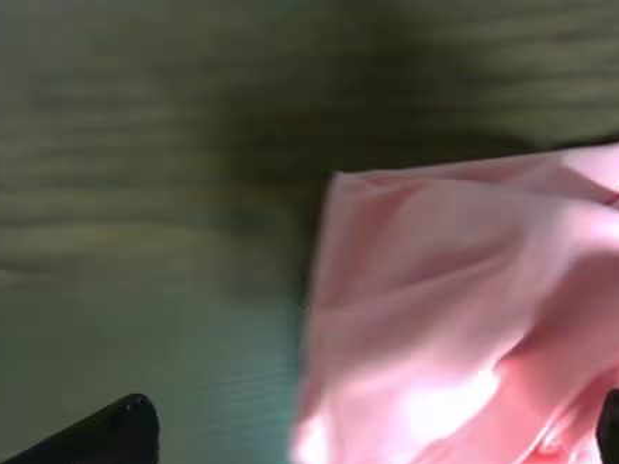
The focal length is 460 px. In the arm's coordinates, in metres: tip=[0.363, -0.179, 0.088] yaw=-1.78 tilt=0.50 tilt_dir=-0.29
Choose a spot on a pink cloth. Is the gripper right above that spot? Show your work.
Pink cloth: at (536, 280)
Going straight down, the gripper lands at: (360, 373)
Error right in the image ≈ 0.057 m
Error up in the image ≈ 0.027 m
Image right, in the arm's axes = (cos(yaw), sin(yaw)) = (cos(-1.78), sin(-1.78)) = (-0.208, -0.978)
Image up, in the arm's axes = (-sin(yaw), cos(yaw)) = (0.978, -0.208)
Move = error right × image right + error up × image up = 0.057 × (-0.208, -0.978) + 0.027 × (0.978, -0.208) = (0.015, -0.061) m
New position = tip + move = (0.363, -0.179) + (0.015, -0.061) = (0.378, -0.240) m
Distance to move = √(0.015² + (-0.061)²) = 0.063 m
Lined up (within 0.02 m)? 0.063 ≥ 0.02, so no
